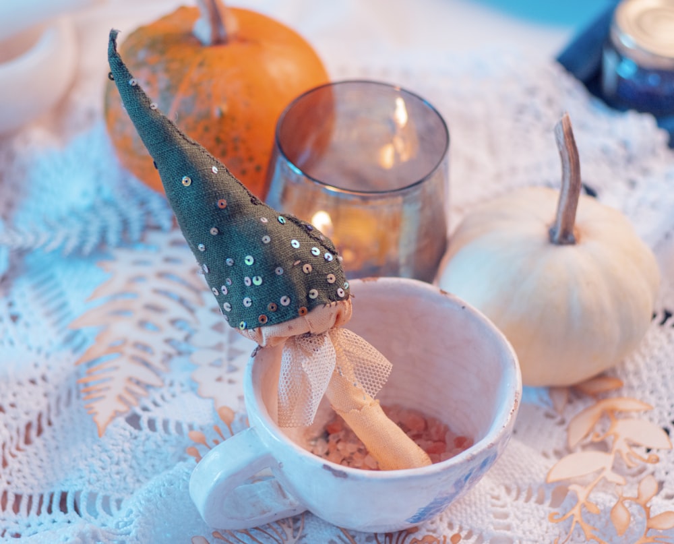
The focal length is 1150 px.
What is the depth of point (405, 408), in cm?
46.8
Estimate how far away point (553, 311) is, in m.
0.468
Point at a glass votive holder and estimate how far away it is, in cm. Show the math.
Location: (366, 176)
Opposite edges: (309, 91), (433, 277)
Size in pixels = sqrt((433 - 309)^2 + (277 - 91)^2) = 224 px
Actual size: about 9.9 cm
Depth = focal length * actual size / size in pixels = 1150 * 9.9 / 224 = 50.8 cm
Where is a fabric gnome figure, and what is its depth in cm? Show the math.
Location: (273, 282)
Opposite edges: (108, 50), (408, 468)
Size in pixels = sqrt((408 - 108)^2 + (468 - 50)^2) = 515 px
Actual size: about 16.9 cm
Depth = focal length * actual size / size in pixels = 1150 * 16.9 / 515 = 37.7 cm
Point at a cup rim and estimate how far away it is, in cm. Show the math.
Location: (432, 469)
Opposite edges: (266, 427), (521, 384)
Size in pixels = sqrt((521 - 266)^2 + (427 - 384)^2) = 259 px
Actual size: about 8.8 cm
Depth = focal length * actual size / size in pixels = 1150 * 8.8 / 259 = 39.1 cm
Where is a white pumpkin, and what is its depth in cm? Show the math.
Location: (555, 275)
Opposite edges: (499, 198), (618, 360)
Size in pixels = sqrt((618 - 499)^2 + (360 - 198)^2) = 201 px
Actual size: about 8.3 cm
Depth = focal length * actual size / size in pixels = 1150 * 8.3 / 201 = 47.5 cm
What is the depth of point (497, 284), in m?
0.476
